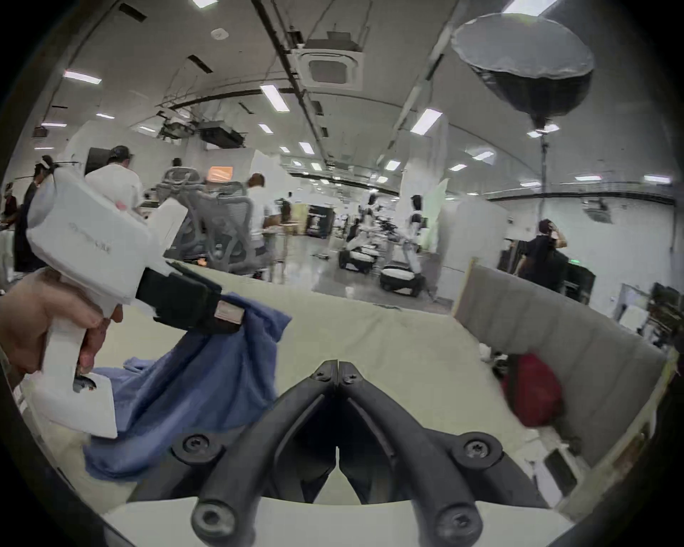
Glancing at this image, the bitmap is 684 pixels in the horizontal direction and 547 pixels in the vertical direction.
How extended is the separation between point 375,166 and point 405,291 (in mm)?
6471

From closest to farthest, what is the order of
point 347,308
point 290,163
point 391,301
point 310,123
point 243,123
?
1. point 347,308
2. point 391,301
3. point 310,123
4. point 243,123
5. point 290,163

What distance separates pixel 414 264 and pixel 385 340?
249.8 cm

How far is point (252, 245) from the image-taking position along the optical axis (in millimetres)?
1404

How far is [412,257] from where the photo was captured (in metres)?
2.982

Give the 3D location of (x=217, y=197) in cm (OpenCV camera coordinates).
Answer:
(-79.8, -49.2, 108.7)

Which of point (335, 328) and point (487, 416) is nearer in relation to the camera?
point (487, 416)

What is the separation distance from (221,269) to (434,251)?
10.519 ft

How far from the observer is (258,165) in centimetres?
596.2

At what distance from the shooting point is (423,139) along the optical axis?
492.6 cm

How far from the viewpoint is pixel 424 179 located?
5246 mm

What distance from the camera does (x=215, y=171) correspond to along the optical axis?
5723mm

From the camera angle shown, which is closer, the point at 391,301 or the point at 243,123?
the point at 391,301

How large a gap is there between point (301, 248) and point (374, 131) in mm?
5079

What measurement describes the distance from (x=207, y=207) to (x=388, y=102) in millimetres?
6258

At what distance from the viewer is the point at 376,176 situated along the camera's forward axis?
24.253 ft

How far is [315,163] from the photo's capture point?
7.334 metres

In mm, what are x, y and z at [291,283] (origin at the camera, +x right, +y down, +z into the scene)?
(-666, 127, 2595)

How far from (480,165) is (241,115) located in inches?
351.53

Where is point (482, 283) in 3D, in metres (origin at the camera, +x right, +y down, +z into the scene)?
(0.715, 0.049, 0.877)

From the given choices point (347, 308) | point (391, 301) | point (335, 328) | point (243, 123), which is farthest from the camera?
point (243, 123)

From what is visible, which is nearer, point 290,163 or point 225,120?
point 225,120

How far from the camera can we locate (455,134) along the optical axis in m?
4.879
